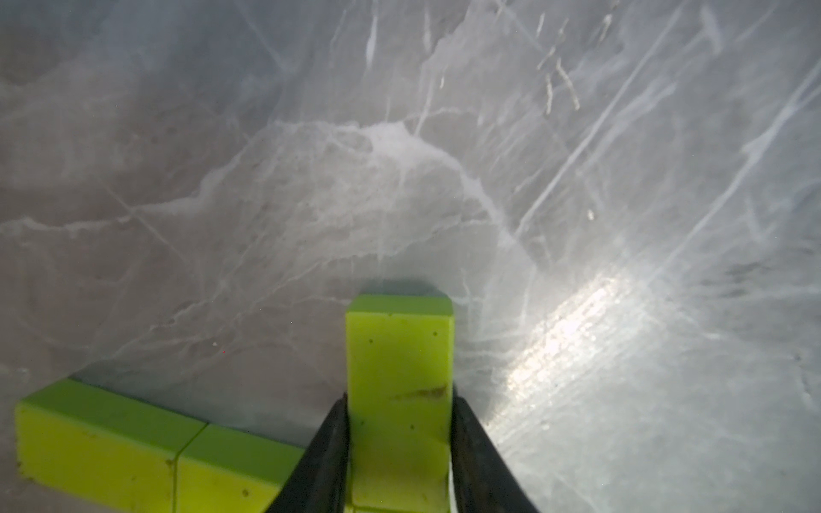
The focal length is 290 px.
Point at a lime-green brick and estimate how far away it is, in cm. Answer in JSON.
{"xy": [400, 346], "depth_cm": 7.9}
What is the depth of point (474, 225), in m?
0.08
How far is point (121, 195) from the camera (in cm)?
9.5
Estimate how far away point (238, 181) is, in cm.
8.9
